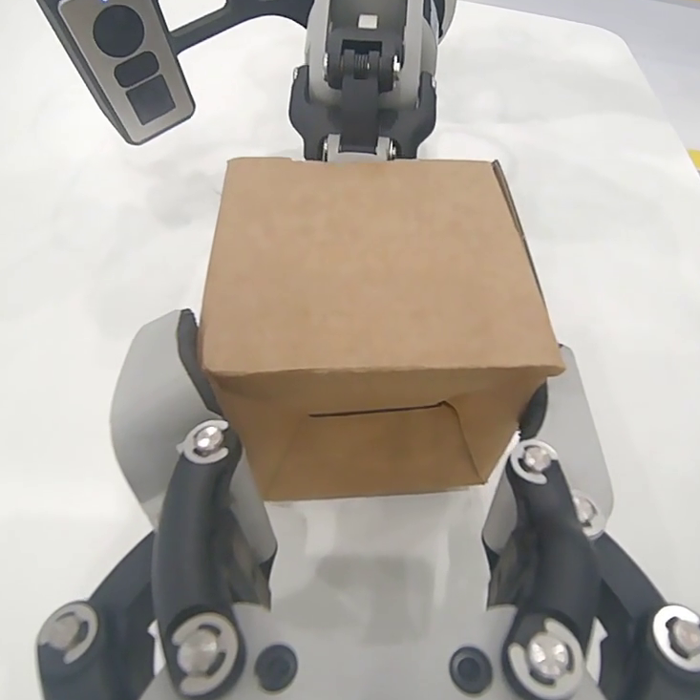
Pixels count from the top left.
Query: 10 cm of clearance, enough for the cardboard at (x=377, y=340)?
A. Yes
B. No
Result: A.
Query: What's the camera depth reading for the cardboard at (x=377, y=340)?
A. 4.9 cm
B. 2.4 cm
C. 9.9 cm
Result: C.
